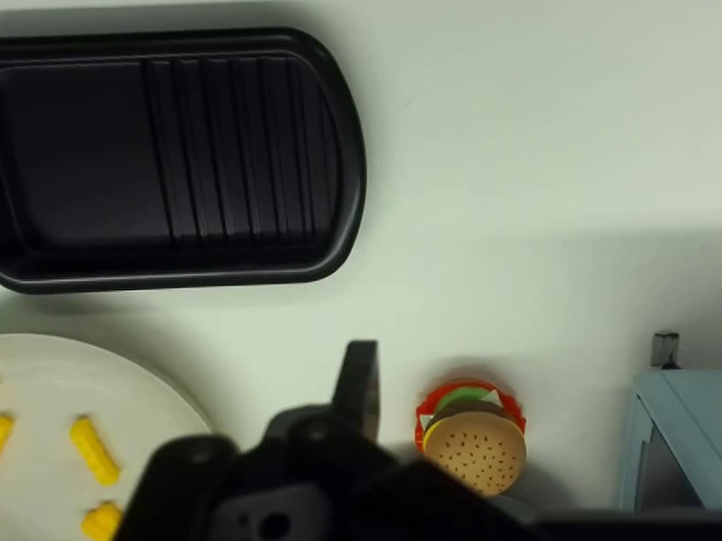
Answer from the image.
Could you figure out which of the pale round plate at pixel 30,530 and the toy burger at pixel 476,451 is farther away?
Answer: the pale round plate
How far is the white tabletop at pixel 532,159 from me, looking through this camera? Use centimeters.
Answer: about 41.5 cm
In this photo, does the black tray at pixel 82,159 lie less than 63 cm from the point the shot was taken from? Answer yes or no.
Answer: yes
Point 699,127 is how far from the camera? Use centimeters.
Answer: about 39.9 cm
